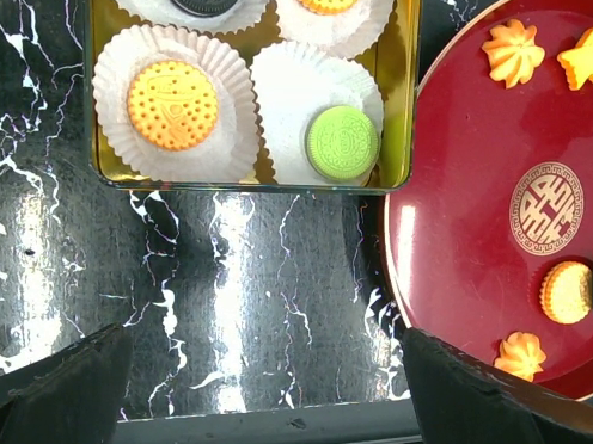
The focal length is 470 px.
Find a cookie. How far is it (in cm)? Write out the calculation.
Position in the image: (567, 294)
Opposite edges: (565, 261), (565, 324)
Size in the image = 324 − 261 = 63 px
Real size ≈ 4.8 cm
Distance from the camera = focal length × real size ÷ size in the image = 470 × 4.8 ÷ 63 = 35.8 cm
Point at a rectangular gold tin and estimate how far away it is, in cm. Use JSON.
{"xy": [403, 104], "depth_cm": 26.8}
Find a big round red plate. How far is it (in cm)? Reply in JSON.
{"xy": [452, 235], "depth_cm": 33.2}
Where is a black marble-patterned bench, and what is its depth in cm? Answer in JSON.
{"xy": [11, 223], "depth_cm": 25.7}
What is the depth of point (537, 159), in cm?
34.2
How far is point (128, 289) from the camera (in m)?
0.280
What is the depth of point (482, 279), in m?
0.345
